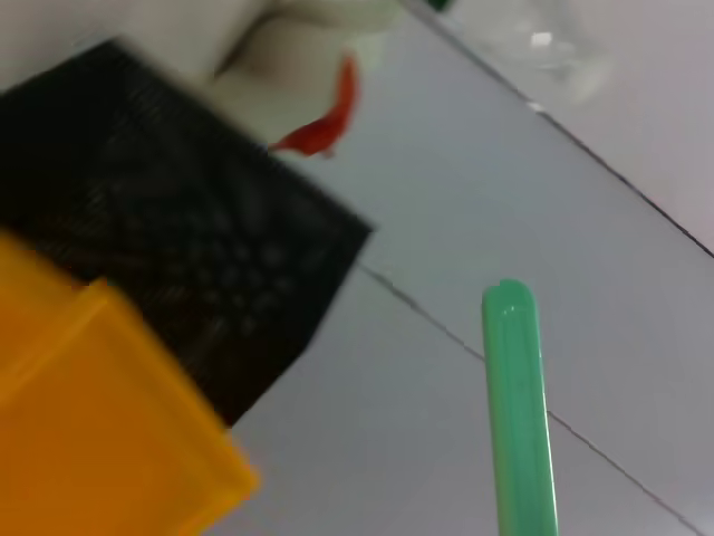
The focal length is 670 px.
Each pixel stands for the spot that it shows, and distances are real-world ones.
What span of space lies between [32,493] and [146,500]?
0.03 metres

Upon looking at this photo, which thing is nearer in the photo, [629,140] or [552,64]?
[552,64]

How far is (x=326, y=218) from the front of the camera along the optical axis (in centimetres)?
23.2

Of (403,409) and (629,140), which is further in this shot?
(629,140)

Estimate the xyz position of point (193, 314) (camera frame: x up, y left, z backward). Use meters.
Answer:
(-0.013, 0.049, -0.195)

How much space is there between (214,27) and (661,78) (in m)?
0.62

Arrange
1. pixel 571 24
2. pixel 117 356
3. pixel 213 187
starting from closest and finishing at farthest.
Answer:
1. pixel 117 356
2. pixel 213 187
3. pixel 571 24

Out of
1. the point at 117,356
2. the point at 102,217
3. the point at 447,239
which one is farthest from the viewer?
the point at 447,239

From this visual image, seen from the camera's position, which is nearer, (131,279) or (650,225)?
(131,279)

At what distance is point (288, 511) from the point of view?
41.8cm

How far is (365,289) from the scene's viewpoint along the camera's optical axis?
21.70 inches

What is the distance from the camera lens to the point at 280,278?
0.20 meters

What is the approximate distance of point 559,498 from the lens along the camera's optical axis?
0.54m

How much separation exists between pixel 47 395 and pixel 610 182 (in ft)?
2.62

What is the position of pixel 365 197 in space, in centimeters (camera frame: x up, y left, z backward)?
(6.6, -0.1, -61.2)

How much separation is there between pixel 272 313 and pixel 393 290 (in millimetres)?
375

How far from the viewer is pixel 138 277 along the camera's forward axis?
0.19 metres

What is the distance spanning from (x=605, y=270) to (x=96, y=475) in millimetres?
654

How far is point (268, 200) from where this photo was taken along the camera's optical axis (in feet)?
0.73

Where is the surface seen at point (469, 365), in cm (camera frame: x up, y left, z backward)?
(-8.0, -8.7, -56.3)

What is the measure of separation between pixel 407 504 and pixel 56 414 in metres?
0.34

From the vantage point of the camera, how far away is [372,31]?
39.7 cm

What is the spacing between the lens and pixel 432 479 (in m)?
0.48
